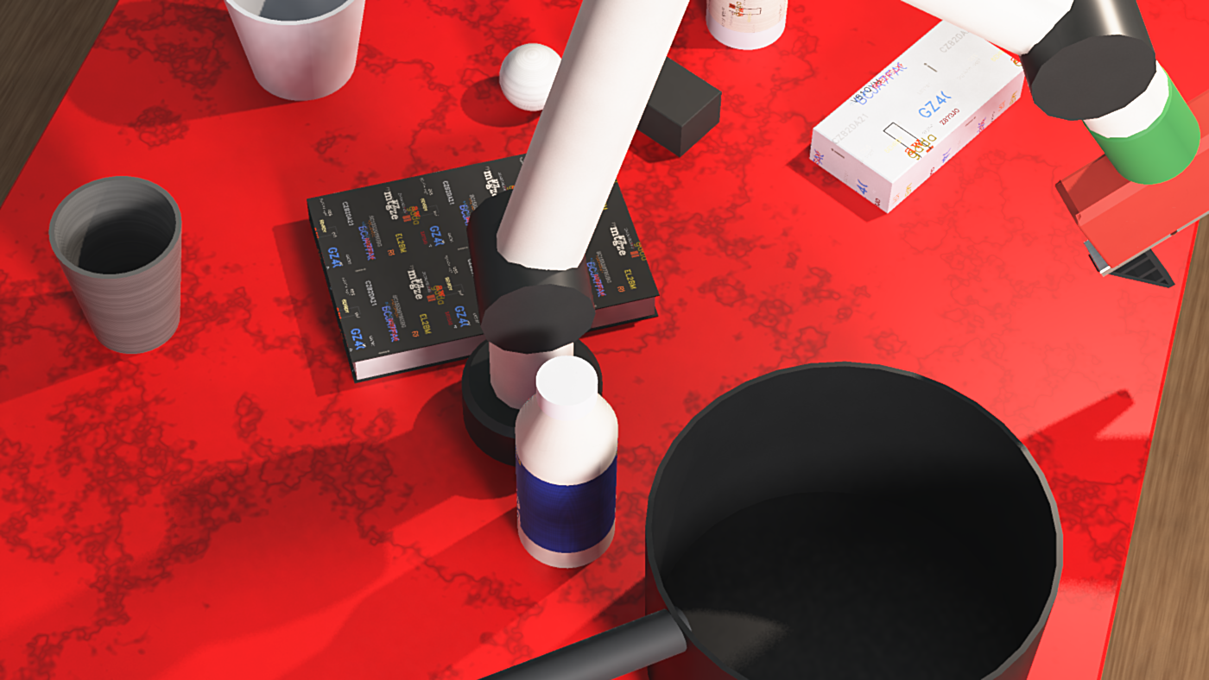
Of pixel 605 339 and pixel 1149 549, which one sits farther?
pixel 1149 549

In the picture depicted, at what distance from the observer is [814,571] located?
1.357 metres

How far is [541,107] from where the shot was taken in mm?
1531

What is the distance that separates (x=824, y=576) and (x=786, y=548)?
2.5 centimetres

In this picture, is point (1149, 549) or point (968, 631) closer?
point (968, 631)

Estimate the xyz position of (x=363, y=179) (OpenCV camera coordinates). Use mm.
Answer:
(-140, -94, 1515)

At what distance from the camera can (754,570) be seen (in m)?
1.357

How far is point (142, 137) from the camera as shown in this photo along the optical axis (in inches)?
60.29

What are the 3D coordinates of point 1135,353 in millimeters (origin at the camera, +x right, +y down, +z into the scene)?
(296, 7, 1448)

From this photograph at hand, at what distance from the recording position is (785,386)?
1304 millimetres

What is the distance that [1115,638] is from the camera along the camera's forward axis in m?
2.114

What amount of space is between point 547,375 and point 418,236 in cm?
22.3

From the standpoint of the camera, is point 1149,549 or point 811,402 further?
point 1149,549

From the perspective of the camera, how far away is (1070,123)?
154.7cm

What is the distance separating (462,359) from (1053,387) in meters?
0.327

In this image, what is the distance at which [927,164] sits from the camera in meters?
1.506

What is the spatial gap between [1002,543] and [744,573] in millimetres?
134
